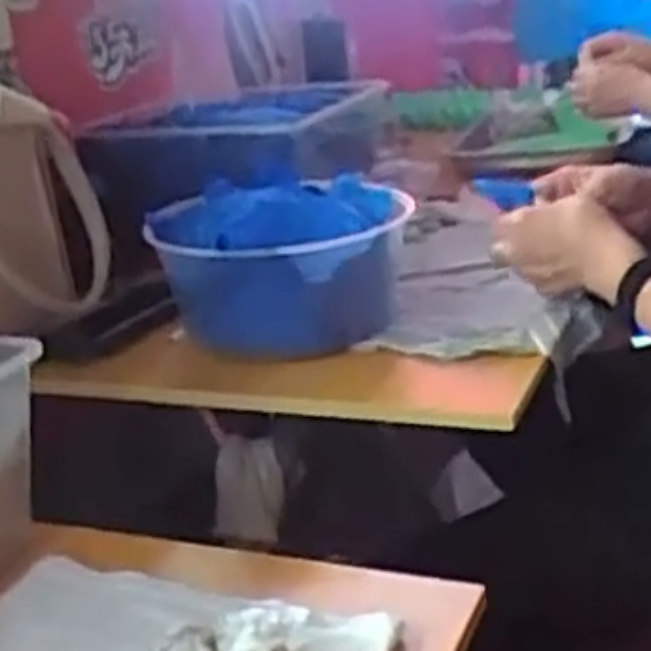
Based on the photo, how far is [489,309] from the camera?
1.00 m

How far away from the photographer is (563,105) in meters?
1.76

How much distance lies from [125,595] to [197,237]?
31.7cm

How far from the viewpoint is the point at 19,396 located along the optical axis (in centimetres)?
72.7

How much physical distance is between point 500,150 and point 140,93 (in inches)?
20.64

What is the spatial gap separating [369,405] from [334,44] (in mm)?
1271

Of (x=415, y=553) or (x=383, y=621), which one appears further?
(x=415, y=553)

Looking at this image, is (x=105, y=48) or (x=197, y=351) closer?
(x=197, y=351)

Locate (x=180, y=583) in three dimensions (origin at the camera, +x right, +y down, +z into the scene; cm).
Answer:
(-9.1, 16.2, 70.2)

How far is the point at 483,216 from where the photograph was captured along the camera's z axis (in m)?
1.35

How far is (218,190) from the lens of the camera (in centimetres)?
98.2

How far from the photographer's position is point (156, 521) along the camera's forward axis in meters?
1.26

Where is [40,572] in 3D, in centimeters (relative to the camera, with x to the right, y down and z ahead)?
(-18.2, 15.8, 71.4)

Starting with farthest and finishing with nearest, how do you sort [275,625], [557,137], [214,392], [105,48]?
[557,137], [105,48], [214,392], [275,625]

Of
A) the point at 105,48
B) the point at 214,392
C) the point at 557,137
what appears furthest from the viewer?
the point at 557,137

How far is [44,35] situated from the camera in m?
1.22

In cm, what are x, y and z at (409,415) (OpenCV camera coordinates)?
(6.2, 6.6, 83.1)

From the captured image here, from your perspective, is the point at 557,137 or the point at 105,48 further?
the point at 557,137

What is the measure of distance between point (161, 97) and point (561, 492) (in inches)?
31.88

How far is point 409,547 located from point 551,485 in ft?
0.46

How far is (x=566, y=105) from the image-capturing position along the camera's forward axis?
69.46 inches

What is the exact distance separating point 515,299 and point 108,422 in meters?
0.42

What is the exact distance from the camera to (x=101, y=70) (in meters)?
1.37
